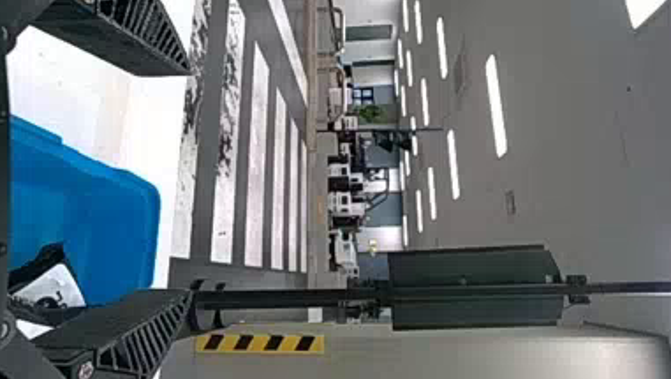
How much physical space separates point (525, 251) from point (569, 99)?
1.974m

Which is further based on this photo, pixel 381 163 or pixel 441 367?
pixel 381 163

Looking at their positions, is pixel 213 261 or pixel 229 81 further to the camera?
pixel 229 81

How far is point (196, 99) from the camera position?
97.11 inches

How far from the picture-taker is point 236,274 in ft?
10.385

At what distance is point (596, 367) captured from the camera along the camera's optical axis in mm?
2124

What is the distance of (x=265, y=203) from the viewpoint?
4.097 metres

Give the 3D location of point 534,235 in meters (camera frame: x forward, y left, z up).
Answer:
(3.799, -1.961, -0.451)

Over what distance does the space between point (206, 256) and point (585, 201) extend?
2807mm

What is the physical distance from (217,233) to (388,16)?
22.028 ft

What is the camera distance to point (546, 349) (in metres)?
2.169

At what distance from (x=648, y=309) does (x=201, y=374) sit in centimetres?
268.0

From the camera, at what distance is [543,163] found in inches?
140.33

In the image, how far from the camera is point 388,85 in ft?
26.856

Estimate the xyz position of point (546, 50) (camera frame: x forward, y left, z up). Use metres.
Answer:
(3.392, -1.887, 1.247)

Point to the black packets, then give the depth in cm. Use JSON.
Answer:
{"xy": [51, 288], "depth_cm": 32.9}

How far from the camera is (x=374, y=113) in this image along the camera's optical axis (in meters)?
8.144

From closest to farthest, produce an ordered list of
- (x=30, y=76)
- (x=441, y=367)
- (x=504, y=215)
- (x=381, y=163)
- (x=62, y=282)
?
(x=62, y=282) < (x=30, y=76) < (x=441, y=367) < (x=504, y=215) < (x=381, y=163)
